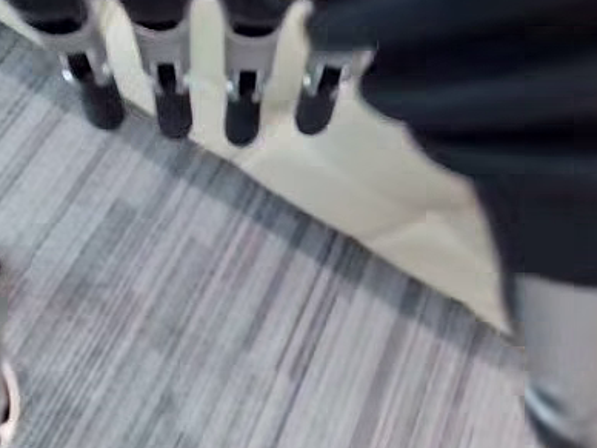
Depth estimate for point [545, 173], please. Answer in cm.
Roughly 9.0cm from the viewpoint.

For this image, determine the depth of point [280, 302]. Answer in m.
0.620m.

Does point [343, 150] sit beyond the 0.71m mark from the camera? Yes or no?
No.

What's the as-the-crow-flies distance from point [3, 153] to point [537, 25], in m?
0.598m or so.

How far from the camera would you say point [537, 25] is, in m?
The depth is 0.074m.

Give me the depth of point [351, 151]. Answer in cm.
It's roughly 40.6cm from the lens.

